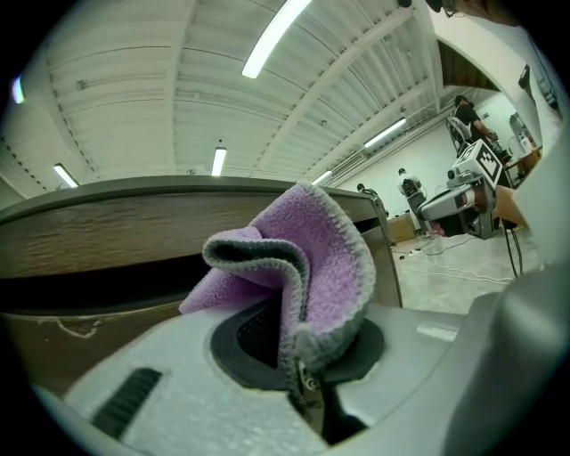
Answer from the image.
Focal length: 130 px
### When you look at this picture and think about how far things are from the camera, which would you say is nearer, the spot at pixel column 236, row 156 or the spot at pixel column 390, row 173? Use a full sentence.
Between the spot at pixel column 390, row 173 and the spot at pixel column 236, row 156, the nearer to the camera turns out to be the spot at pixel column 236, row 156.

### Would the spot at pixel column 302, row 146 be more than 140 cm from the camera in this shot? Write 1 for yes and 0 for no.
1

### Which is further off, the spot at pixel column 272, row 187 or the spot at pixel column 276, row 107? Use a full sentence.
Of the spot at pixel column 272, row 187 and the spot at pixel column 276, row 107, the one sitting further away is the spot at pixel column 276, row 107.

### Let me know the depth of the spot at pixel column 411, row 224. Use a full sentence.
As far as I can tell, the spot at pixel column 411, row 224 is 273 cm from the camera.

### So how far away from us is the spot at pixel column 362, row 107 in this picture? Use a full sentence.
From the viewpoint of this photo, the spot at pixel column 362, row 107 is 202 cm away.

